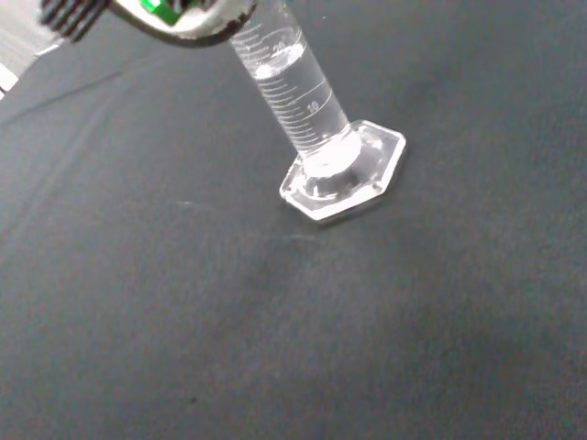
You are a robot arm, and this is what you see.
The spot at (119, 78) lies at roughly 505 millimetres from the camera.
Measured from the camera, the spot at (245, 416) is 196 millimetres away.
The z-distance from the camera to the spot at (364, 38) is 343 millimetres.
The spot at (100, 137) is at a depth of 435 millimetres.
